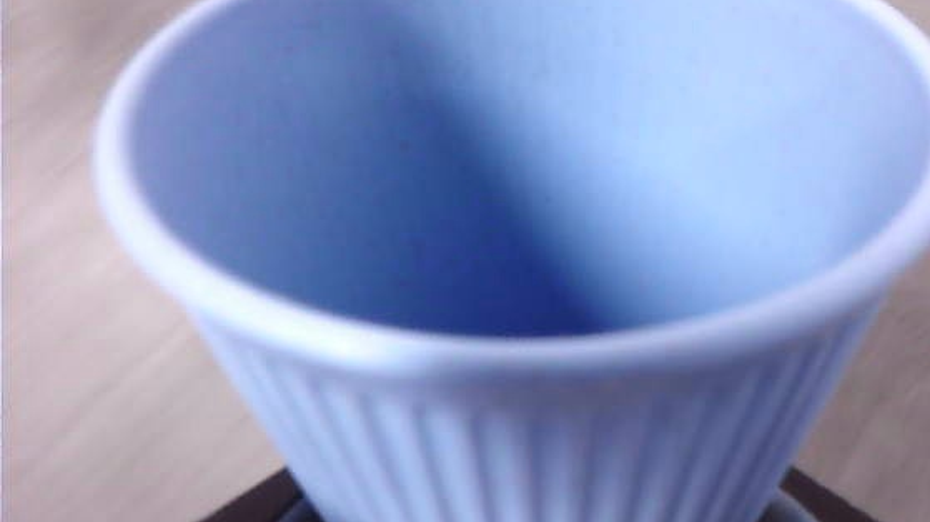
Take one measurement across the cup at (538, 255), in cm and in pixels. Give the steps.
Physical span ≈ 7.5 cm
Endpoints: (277, 447), (882, 4)
Span in the image = sqrt((882 - 277)^2 + (447 - 4)^2) = 750 px
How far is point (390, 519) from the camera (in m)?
0.07
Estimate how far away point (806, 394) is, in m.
0.07
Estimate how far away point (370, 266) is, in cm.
11.0
